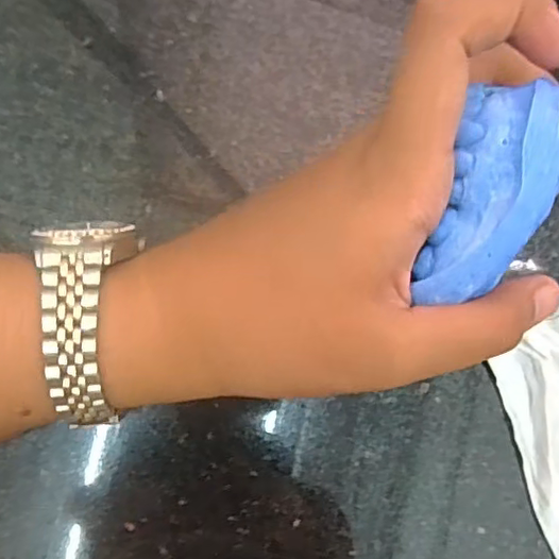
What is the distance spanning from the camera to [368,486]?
0.231 meters

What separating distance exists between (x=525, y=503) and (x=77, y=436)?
0.575ft

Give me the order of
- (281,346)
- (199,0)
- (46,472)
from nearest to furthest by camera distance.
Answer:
1. (281,346)
2. (46,472)
3. (199,0)

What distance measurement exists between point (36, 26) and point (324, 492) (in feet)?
0.668

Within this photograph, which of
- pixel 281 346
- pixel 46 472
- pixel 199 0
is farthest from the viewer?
pixel 199 0

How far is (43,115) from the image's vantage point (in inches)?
9.13

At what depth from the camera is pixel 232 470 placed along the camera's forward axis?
0.730 feet

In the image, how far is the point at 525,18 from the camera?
15.5cm

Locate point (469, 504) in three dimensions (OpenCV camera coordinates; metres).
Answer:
(0.074, 0.089, 0.236)

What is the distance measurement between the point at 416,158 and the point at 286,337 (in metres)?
0.055

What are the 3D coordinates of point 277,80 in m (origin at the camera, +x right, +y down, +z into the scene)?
(-0.001, -0.076, 0.250)

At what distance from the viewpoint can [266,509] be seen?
22.3 cm

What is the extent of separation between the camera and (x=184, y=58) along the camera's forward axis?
0.246 m

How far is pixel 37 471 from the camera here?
0.695 feet

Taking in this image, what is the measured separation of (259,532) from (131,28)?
0.644 ft

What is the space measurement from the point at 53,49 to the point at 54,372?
13.6cm

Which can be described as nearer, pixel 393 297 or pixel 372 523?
pixel 393 297

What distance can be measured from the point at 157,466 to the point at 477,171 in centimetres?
14.6

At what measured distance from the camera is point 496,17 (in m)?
0.152

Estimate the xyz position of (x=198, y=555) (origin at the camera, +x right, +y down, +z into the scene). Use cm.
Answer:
(-3.0, 10.2, 21.7)

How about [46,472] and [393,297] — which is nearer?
[393,297]

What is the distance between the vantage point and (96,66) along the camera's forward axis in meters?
0.239

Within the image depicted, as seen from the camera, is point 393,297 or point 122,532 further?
point 122,532
